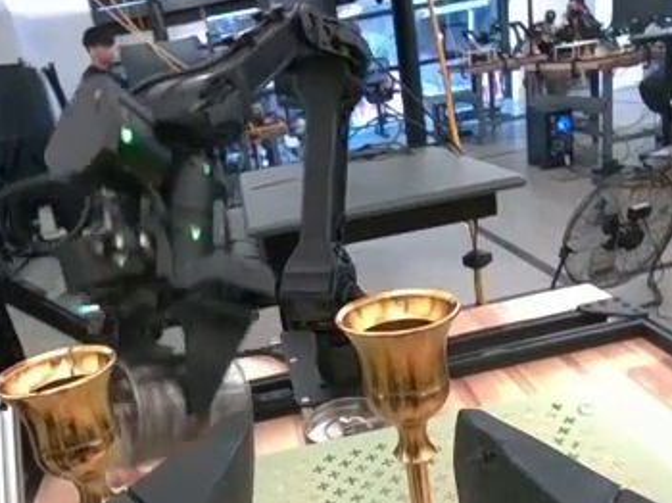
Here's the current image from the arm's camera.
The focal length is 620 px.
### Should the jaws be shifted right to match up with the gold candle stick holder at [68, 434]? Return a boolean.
False

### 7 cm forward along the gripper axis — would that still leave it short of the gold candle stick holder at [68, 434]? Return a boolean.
False

